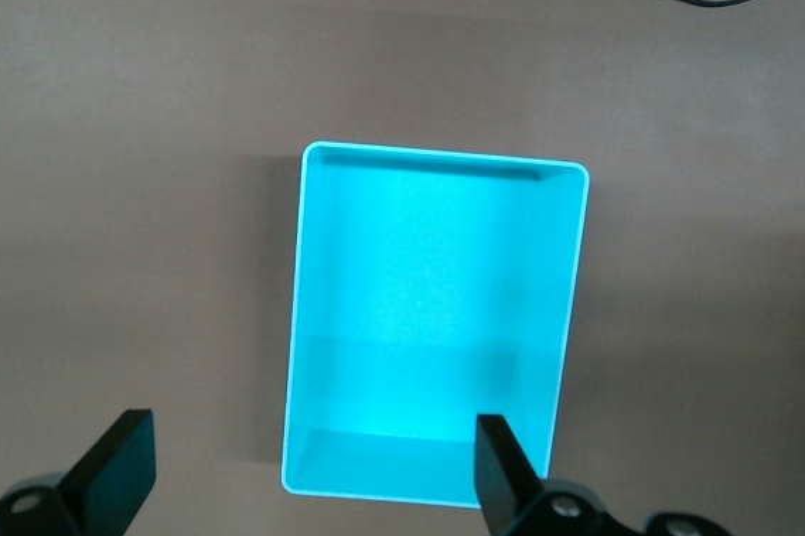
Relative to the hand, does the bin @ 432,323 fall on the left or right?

right

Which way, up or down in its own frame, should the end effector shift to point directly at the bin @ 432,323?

down

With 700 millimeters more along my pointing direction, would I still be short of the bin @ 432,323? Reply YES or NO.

NO

